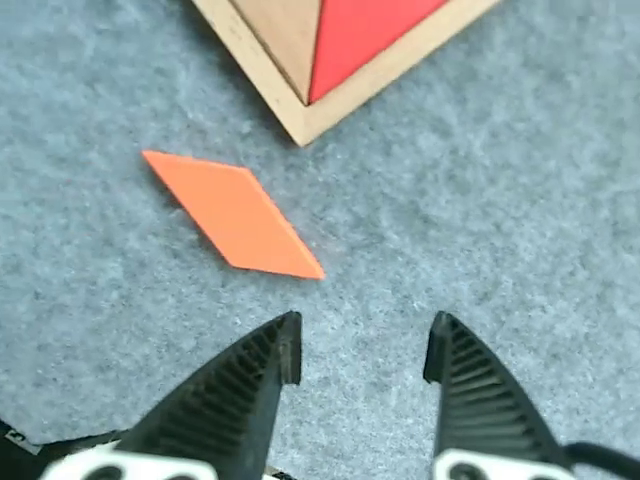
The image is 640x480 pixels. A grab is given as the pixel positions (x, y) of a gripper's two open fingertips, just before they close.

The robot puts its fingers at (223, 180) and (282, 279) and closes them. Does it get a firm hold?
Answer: No

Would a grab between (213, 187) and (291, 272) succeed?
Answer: No

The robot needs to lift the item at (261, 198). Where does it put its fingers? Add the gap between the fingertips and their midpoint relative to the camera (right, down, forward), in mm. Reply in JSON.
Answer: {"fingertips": [[187, 252], [293, 175]], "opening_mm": 47, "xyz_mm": [-33, -9, 162]}

